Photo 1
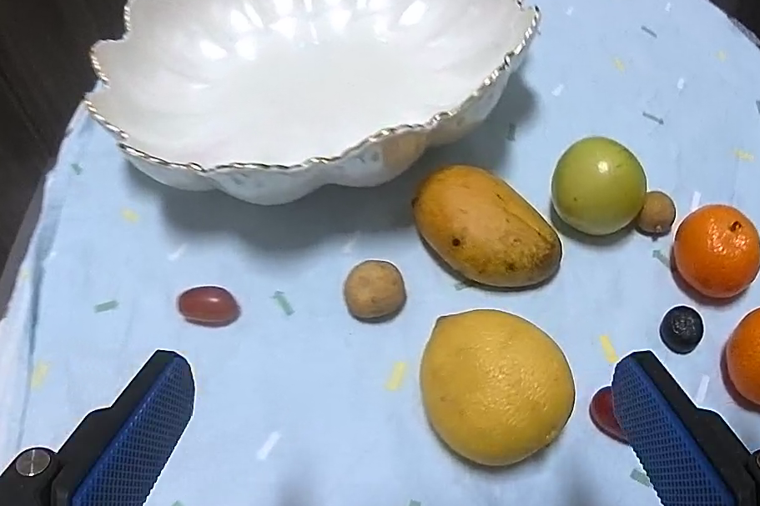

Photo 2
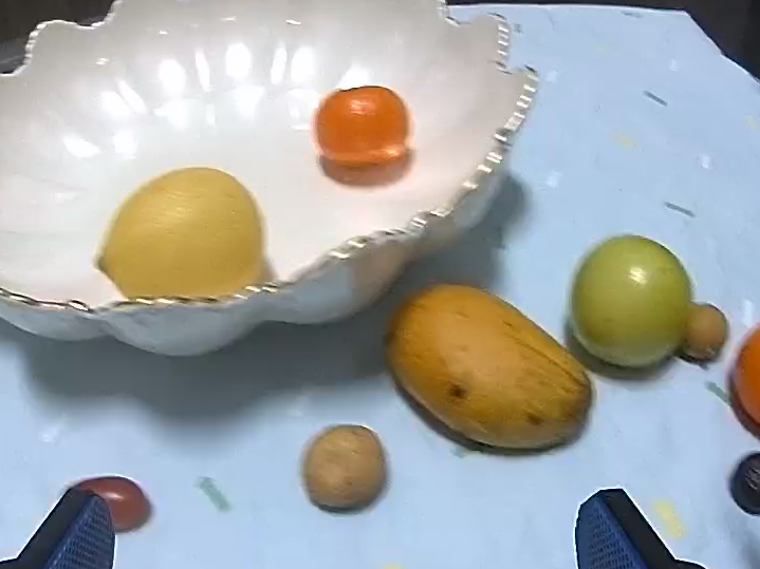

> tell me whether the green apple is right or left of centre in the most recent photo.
Right
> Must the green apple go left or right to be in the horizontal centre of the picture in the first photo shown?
Left
